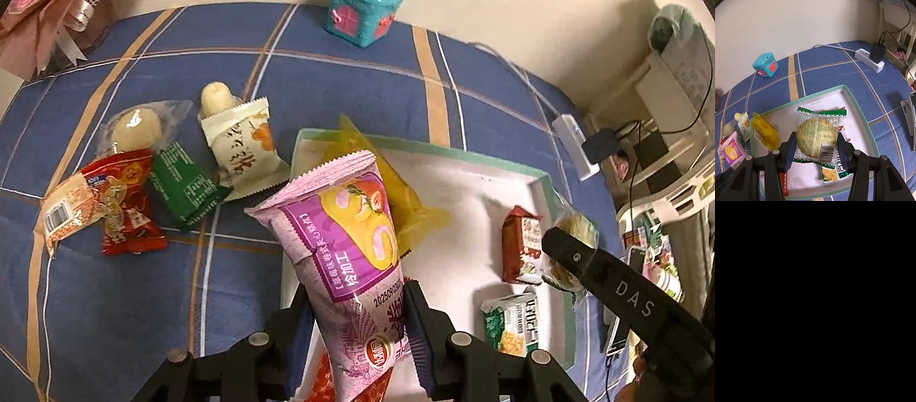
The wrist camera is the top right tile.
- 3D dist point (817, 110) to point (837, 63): 195 millimetres
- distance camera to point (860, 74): 280 millimetres
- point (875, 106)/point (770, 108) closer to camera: Point (875, 106)
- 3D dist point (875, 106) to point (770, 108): 305 millimetres
